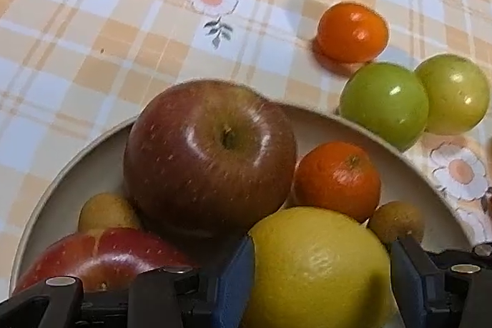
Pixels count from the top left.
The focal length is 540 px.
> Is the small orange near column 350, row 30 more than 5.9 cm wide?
no
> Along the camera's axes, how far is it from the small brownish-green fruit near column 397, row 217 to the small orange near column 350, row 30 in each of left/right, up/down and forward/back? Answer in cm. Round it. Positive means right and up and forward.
(-2, 9, 7)
